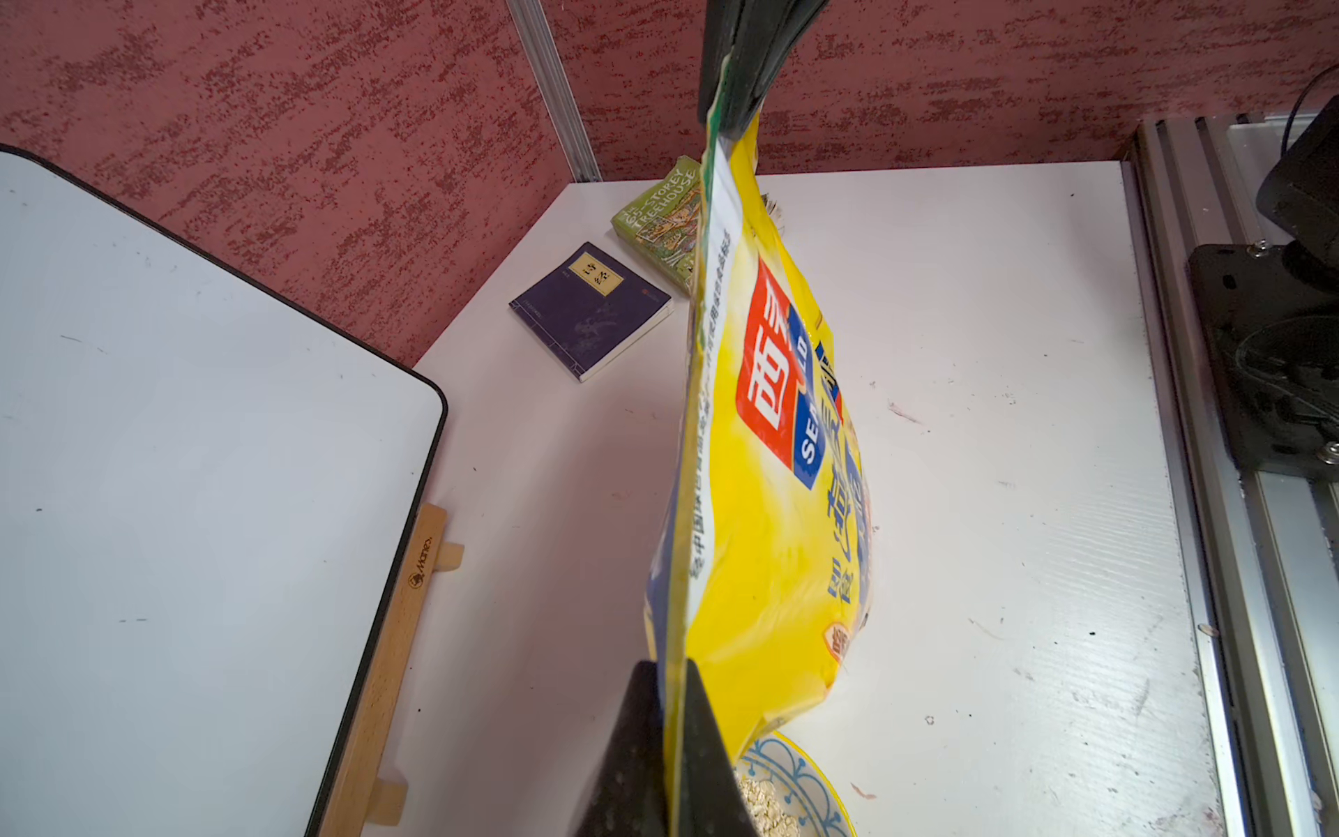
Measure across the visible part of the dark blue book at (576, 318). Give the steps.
True span ≈ 13.1 cm
Endpoints: (545, 344), (634, 273)
Span in the image = √((634 − 545)² + (344 − 273)²) = 114 px
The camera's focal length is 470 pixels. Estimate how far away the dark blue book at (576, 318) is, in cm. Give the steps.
Distance from the camera = focal length × true span ÷ span in the image = 470 × 13.1 ÷ 114 = 54.0 cm
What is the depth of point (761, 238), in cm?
15.9
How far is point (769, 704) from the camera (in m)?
0.13
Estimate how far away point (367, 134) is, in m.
0.52
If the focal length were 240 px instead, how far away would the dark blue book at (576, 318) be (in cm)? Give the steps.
Distance from the camera = focal length × true span ÷ span in the image = 240 × 13.1 ÷ 114 = 27.6 cm
